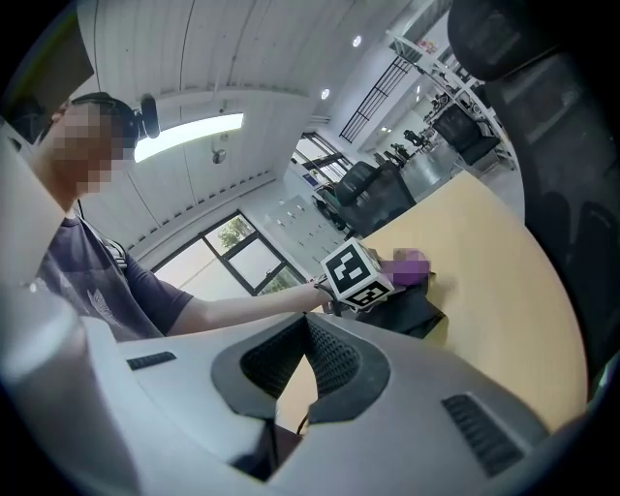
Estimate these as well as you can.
**In three-dimensional space, how far apart are the spot at column 208, row 226 and the backpack at column 416, row 313 in meters? Round it.**
3.2 meters.

**How far is the backpack at column 416, row 313 from where the picture was taken in meters? Round it.**
0.2 meters.

**Depth order question: does the spot at column 350, row 188 come after the spot at column 304, row 163 going away from the camera? Write 1 for yes and 0 for no.**
0

**Tell me the distance between the spot at column 302, row 140 and the spot at column 398, row 296. I need it in meters. Round it.**
5.6 meters.

**Which is closer to the camera if you compare the spot at column 302, row 140 and the spot at column 208, row 226?**
The spot at column 208, row 226.

